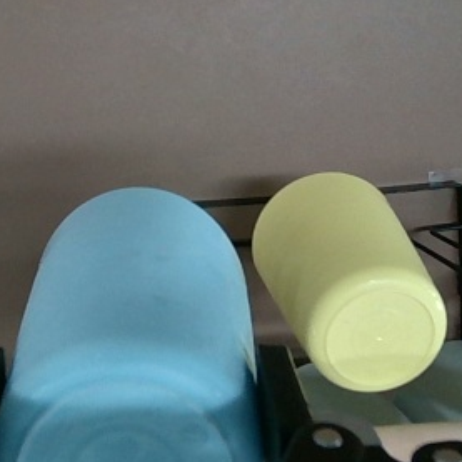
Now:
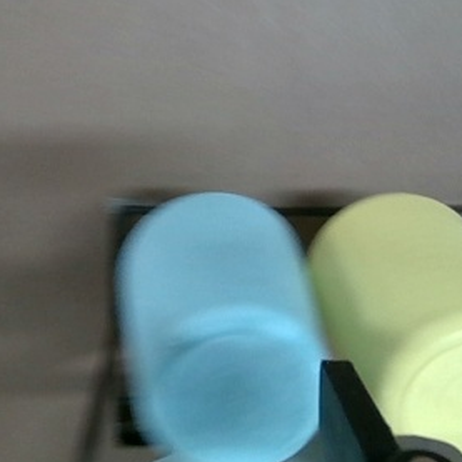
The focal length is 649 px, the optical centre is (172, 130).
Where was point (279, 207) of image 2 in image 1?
[245, 197]
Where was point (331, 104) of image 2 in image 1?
[284, 106]
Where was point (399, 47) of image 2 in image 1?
[338, 54]
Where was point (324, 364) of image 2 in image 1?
on the gripper
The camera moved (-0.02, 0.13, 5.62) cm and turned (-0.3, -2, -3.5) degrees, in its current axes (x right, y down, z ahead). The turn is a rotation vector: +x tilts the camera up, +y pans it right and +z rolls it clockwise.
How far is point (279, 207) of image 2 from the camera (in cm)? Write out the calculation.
Same point in image 1: (245, 197)
Lens distortion: small
With the camera's turn undone = (245, 197) rotated by (0.3, 2, 3.5) degrees = (264, 199)
Shift in x = 264 - 279 = -15 px
Pixels from centre = 264 - 172 = 92 px
Depth = (focal length * move right - pixels from centre * move ahead) / shift = (649 * (-0.02) - 92 * 5.62) / (-15) = (-12.98 - 517.04) / (-15) = -530.02 / (-15) = 35.3 cm
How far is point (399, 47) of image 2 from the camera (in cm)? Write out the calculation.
Same point in image 1: (338, 54)
Lens distortion: small
With the camera's turn undone = (338, 54) rotated by (0.3, 2, 3.5) degrees = (367, 61)
Shift in x = 367 - 399 = -32 px
Pixels from centre = 367 - 172 = 195 px
Depth = (focal length * move right - pixels from centre * move ahead) / shift = (649 * (-0.02) - 195 * 5.62) / (-32) = (-12.98 - 1095.9) / (-32) = -1108.88 / (-32) = 34.7 cm
